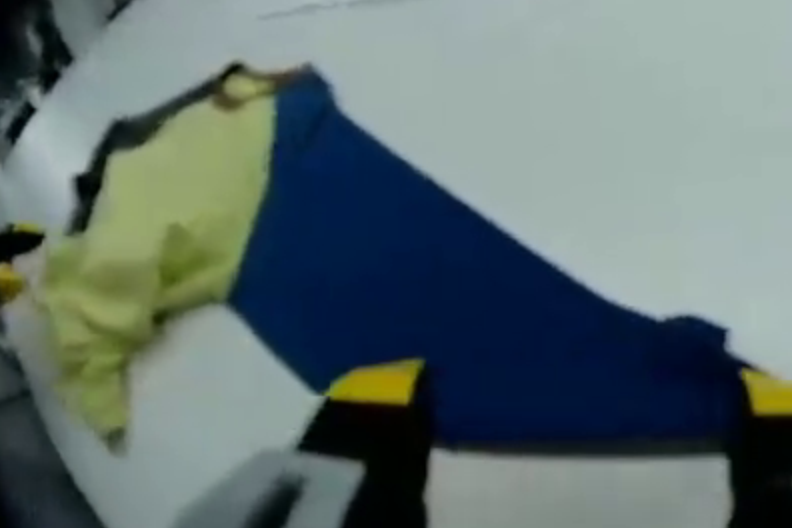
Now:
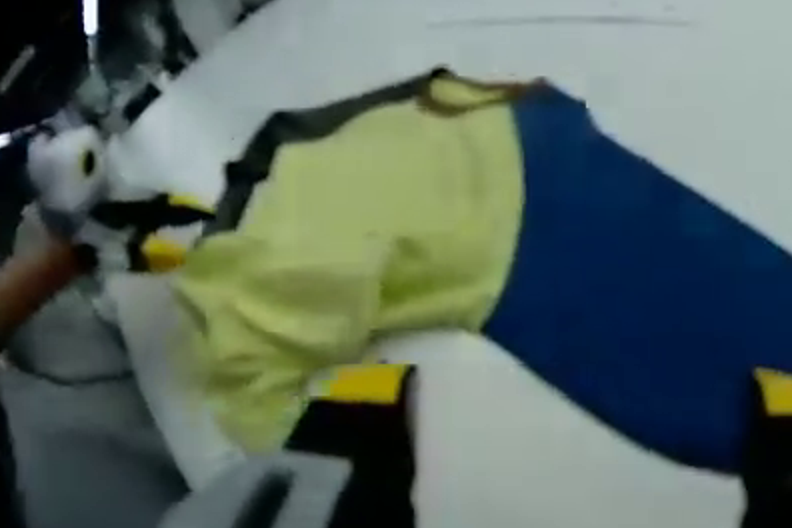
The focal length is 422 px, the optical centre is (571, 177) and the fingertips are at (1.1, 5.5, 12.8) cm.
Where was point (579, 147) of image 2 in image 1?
[320, 130]
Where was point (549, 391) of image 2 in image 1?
[272, 357]
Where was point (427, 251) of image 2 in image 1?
[190, 235]
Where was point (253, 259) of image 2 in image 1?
[81, 259]
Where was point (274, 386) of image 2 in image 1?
[101, 369]
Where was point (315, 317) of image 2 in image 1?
[118, 303]
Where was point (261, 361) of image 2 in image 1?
[90, 347]
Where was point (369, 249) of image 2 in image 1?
[149, 238]
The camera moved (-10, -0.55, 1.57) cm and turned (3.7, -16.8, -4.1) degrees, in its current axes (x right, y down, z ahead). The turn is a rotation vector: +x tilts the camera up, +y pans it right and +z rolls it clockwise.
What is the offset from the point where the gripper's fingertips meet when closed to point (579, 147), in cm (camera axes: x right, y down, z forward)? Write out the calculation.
In image 1: (320, 130)
Lens distortion: too large to triangulate
Estimated depth ≈ 28.8 cm
Right of the camera = (x - centre x) · depth / focal length = (579 - 571) · 28.8 / 422 = 0.5 cm
Down from the camera = (y - centre y) · depth / focal length = (147 - 177) · 28.8 / 422 = -2.0 cm
Offset = (right, down, depth) - fingertips = (0.5, -2.0, 28.8) - (1.1, 5.5, 12.8) = (-0.6, -7.5, 16.0) cm
If I closed now, would that point be between the fingertips? no
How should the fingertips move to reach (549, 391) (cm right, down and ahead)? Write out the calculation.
In image 1: (272, 357)
Lens distortion: too large to triangulate
Estimated depth ≈ 17.7 cm
Right of the camera ≈ -1.1 cm
Down from the camera ≈ 9.9 cm
Offset = (right, down, depth) - fingertips = (-1.1, 9.9, 17.7) - (1.1, 5.5, 12.8) = (-2.2, 4.4, 4.9) cm
If I closed now, would that point be between the fingertips? no
